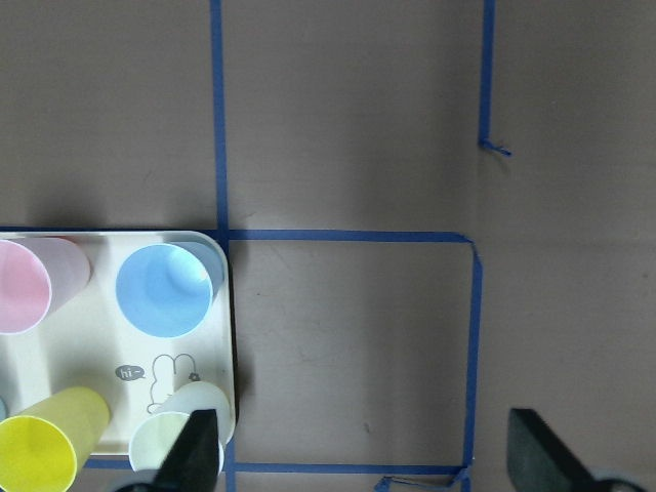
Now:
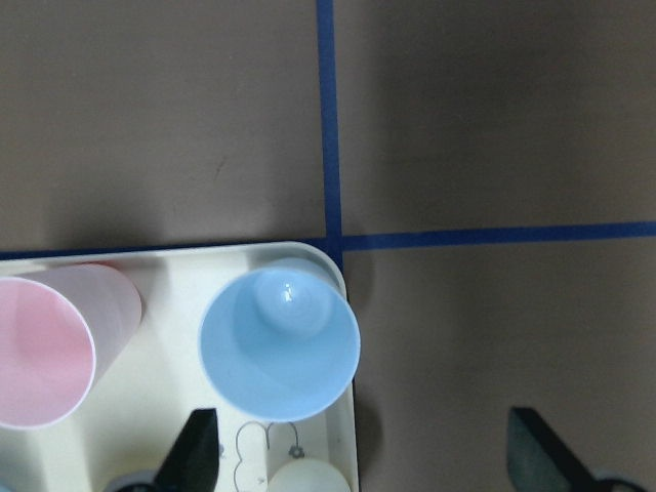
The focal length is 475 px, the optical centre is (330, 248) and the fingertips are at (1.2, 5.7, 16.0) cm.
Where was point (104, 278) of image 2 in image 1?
[63, 247]
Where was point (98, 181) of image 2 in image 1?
[64, 181]
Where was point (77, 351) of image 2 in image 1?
[41, 293]
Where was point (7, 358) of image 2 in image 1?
out of view
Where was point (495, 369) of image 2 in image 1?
[337, 330]
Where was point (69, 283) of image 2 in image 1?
[36, 247]
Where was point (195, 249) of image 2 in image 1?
[127, 232]
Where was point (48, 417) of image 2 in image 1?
[17, 329]
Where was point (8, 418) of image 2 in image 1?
out of view
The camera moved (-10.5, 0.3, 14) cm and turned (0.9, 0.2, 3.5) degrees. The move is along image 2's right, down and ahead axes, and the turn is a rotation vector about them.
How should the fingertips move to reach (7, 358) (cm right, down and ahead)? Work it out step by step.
Same point in image 1: out of view, so can't triangulate
Estimated depth: about 25.4 cm
Right of the camera = (x - centre x) * depth / focal length = (7 - 330) * 25.4 / 475 = -17.3 cm
Down from the camera = (y - centre y) * depth / focal length = (358 - 248) * 25.4 / 475 = 5.9 cm
From the fingertips = (right, down, depth) - fingertips = (-17.3, 5.9, 25.4) - (1.2, 5.7, 16.0) = (-18.5, 0.2, 9.4) cm
Between the fingers? no
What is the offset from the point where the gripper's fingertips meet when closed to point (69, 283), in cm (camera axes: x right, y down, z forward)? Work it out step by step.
Same point in image 1: (36, 247)
Lens distortion: small
With the camera's turn undone = (36, 247) rotated by (-0.9, -0.2, -3.5) degrees = (34, 273)
Disparity in x = 34 - 69 = -35 px
Pixels from centre = 34 - 330 = -296 px
Depth = (focal length * move right - pixels from centre * move ahead) / disparity = (475 * (-10.5) - (-296) * 14) / (-35) = (-4987.5 - (-4144)) / (-35) = -843.5 / (-35) = 24.1 cm
Right of the camera = (x - centre x) * depth / focal length = (69 - 330) * 24.1 / 475 = -13.2 cm
Down from the camera = (y - centre y) * depth / focal length = (283 - 248) * 24.1 / 475 = 1.8 cm
From the fingertips = (right, down, depth) - fingertips = (-13.2, 1.8, 24.1) - (1.2, 5.7, 16.0) = (-14.4, -3.9, 8.1) cm
Between the fingers? no
